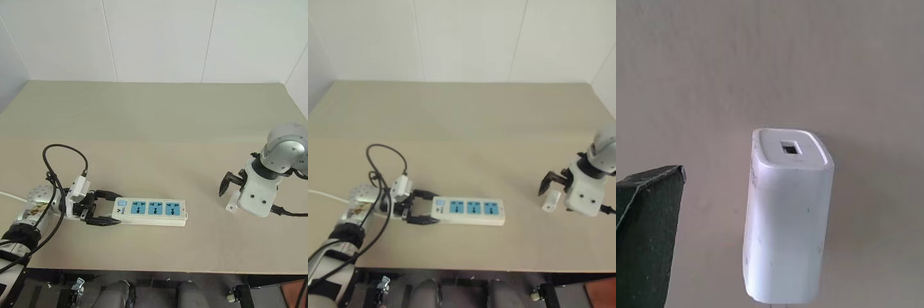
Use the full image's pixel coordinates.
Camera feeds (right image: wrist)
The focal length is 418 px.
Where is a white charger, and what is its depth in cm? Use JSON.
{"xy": [788, 215], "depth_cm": 12.3}
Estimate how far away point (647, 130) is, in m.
0.144
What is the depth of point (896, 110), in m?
0.159
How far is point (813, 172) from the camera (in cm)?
12.0
